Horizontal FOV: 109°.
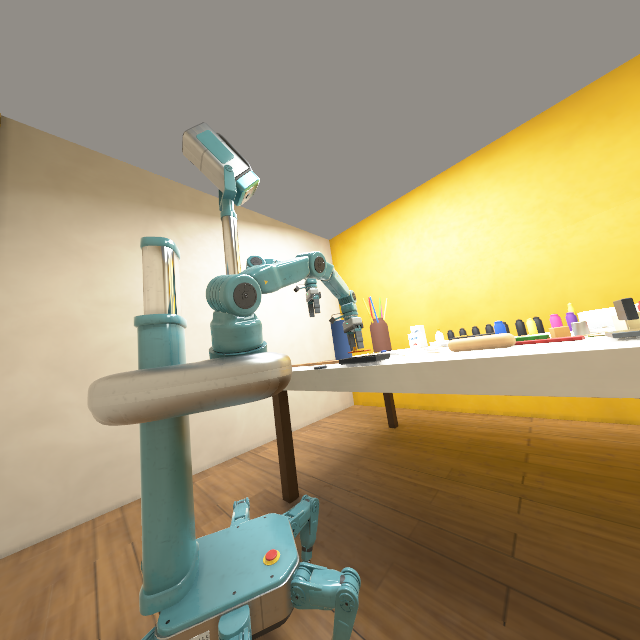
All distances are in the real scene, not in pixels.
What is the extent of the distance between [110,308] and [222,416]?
3.989 feet

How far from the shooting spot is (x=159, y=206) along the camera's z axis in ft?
6.674

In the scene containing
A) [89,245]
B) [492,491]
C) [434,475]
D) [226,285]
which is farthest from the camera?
[89,245]

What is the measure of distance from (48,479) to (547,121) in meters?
4.442

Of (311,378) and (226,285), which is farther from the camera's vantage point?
(311,378)

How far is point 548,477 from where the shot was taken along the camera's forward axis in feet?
3.988

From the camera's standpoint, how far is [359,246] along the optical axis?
331.0 centimetres

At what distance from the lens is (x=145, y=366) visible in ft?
2.050

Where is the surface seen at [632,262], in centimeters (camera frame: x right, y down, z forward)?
(225.6, -41.5, 165.3)

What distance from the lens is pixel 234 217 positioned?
835 millimetres

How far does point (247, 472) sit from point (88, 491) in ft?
3.109

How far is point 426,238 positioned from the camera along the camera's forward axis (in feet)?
8.718

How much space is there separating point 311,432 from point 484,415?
1.724m

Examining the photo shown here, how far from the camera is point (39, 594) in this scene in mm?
938

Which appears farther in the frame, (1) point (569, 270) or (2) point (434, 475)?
(1) point (569, 270)

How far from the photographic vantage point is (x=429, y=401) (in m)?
2.622

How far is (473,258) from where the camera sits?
2333 millimetres

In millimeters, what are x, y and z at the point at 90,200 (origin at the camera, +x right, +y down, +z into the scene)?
(-1712, -892, 1708)

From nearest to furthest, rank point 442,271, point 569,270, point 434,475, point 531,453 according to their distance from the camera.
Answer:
point 434,475, point 531,453, point 569,270, point 442,271

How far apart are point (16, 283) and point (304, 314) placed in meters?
2.312

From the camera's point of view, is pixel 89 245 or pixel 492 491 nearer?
pixel 492 491

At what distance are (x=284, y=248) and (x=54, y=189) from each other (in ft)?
6.463

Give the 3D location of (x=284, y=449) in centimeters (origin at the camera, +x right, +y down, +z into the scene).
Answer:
(-20.7, 75.6, 133.7)
